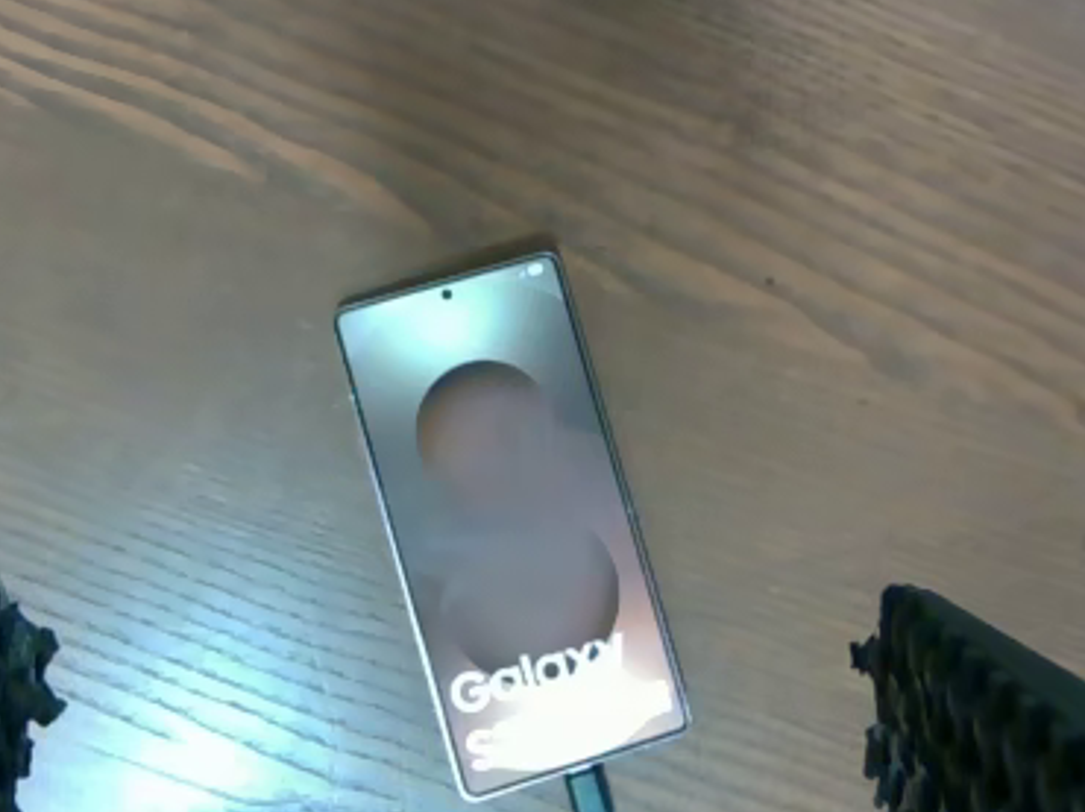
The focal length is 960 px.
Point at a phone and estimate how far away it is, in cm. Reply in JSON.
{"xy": [511, 523], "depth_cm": 31.1}
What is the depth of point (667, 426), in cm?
32.7
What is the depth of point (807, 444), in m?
0.331
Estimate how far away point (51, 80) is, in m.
0.319
